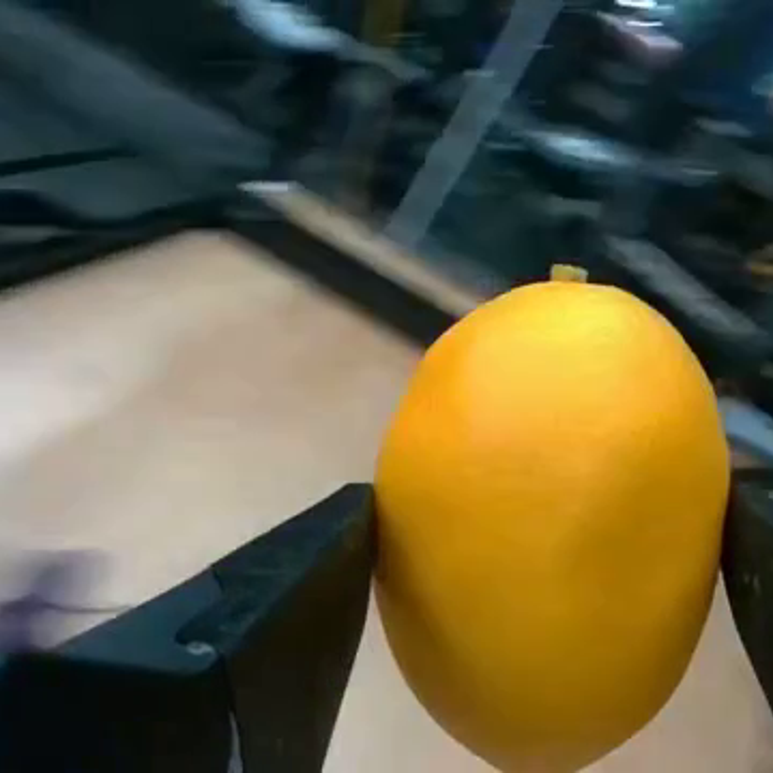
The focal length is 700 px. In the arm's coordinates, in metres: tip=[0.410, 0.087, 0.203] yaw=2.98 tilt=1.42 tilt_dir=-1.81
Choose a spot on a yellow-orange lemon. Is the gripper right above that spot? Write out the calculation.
Yellow-orange lemon: pixel (555, 462)
Spot straight below the gripper: (547, 514)
Gap right in the picture: about -0.010 m
Gap up in the picture: about -0.014 m (measured parallel to the ground, though from here the point appears above the landing spot)
Picture right, in the arm's axes = (cos(yaw), sin(yaw)) = (cos(2.98), sin(2.98)) = (-0.987, 0.161)
Picture up, in the arm's axes = (-sin(yaw), cos(yaw)) = (-0.161, -0.987)
Move = gap right * picture right + gap up * picture up = -0.010 * (-0.987, 0.161) + (-0.014) * (-0.161, -0.987) = (0.012, 0.012) m
New position = tip + move = (0.410, 0.087) + (0.012, 0.012) = (0.422, 0.099) m
Distance to move = sqrt(0.012^2 + 0.012^2) = 0.017 m
Lined up (within 0.02 m)? 0.017 < 0.02, so yes
